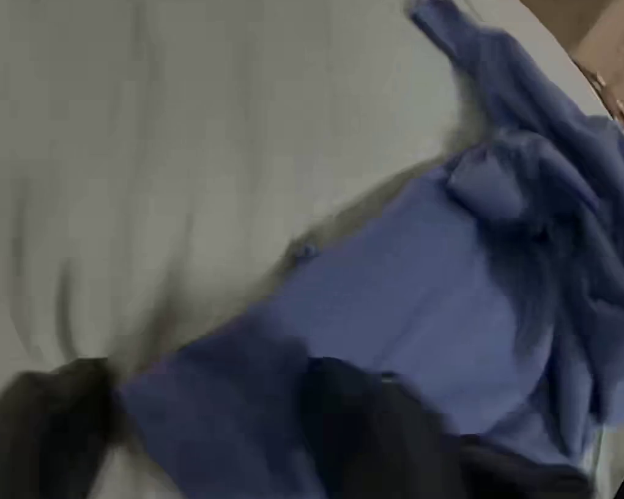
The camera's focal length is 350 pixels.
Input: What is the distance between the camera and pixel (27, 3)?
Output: Maybe 4.1 inches.
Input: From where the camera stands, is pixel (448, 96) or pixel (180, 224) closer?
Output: Pixel (180, 224) is closest.
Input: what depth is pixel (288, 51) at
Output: 5.9 inches.
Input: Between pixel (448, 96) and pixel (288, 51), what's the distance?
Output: Around 3.9 inches, point to point.
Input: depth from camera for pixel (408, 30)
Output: Maybe 8.1 inches.
